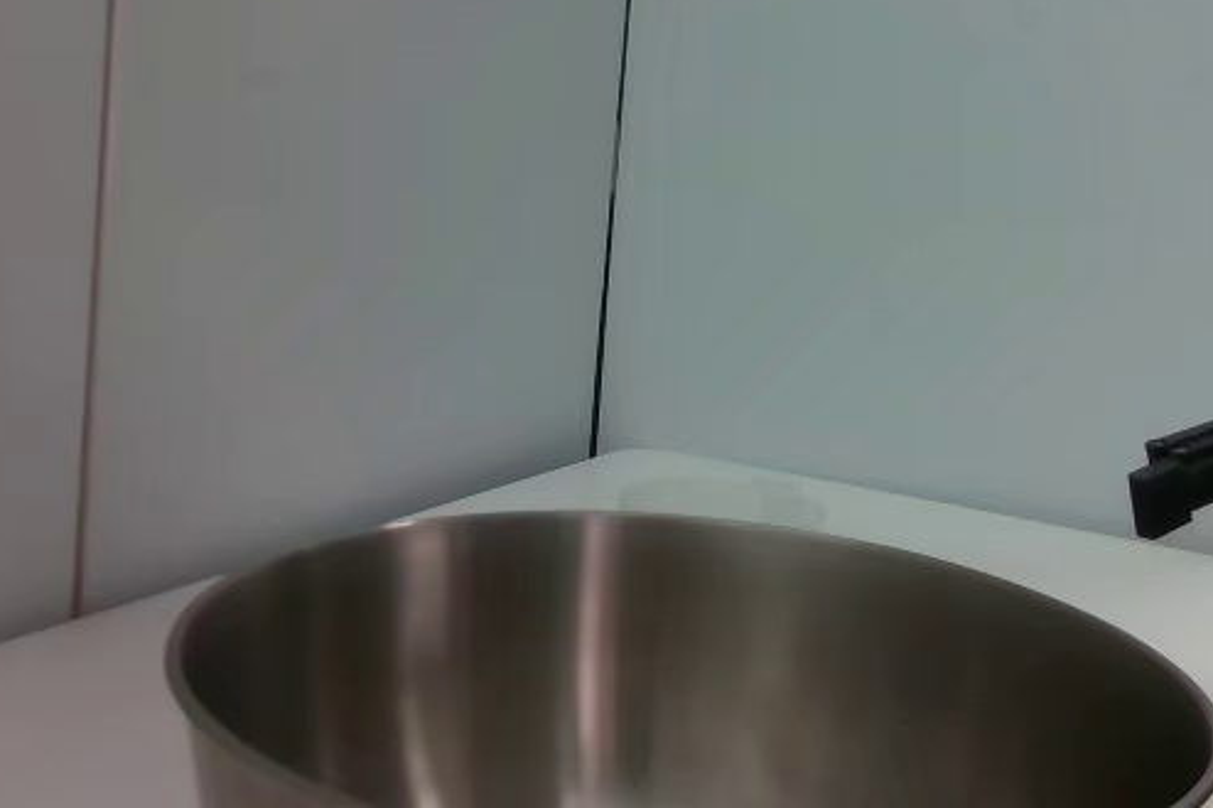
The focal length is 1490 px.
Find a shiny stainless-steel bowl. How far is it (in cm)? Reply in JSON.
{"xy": [497, 659], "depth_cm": 39.3}
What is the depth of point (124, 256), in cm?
57.3
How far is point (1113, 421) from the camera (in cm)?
79.3
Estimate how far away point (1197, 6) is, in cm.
76.3
